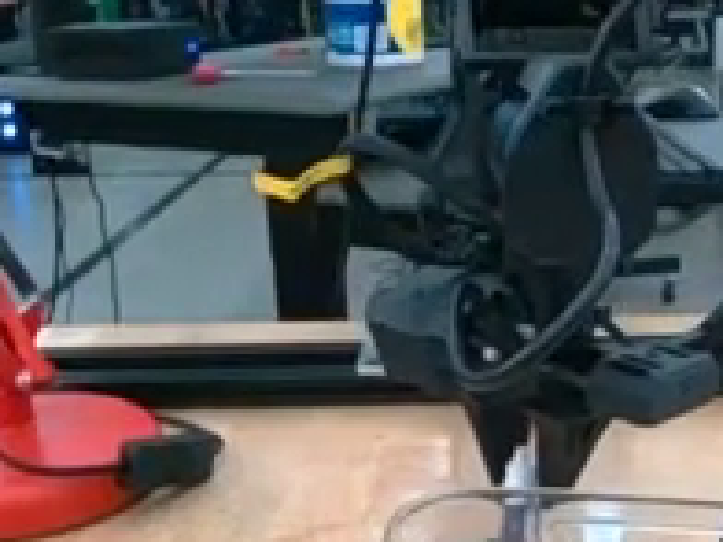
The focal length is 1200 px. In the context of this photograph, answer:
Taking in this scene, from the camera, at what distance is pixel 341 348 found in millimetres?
815

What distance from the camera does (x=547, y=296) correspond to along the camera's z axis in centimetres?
45.8

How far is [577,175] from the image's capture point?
435mm

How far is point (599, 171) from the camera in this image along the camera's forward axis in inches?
16.98

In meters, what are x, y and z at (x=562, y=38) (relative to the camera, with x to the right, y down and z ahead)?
(0.080, -0.092, 0.474)

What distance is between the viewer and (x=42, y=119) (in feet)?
4.236

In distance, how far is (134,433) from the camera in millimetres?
660

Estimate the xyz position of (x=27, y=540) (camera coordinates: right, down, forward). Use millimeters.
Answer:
(-160, 132, 611)

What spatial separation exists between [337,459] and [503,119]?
291mm

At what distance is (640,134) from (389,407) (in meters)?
0.347

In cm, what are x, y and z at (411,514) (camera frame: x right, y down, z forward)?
(2.6, 12.4, 60.4)

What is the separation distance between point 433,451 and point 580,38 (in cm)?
28.6

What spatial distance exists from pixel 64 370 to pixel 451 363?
0.413m

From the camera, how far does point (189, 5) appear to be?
4.681 feet

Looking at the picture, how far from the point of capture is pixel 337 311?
114.2 centimetres

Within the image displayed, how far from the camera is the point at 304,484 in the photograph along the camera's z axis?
0.648 meters
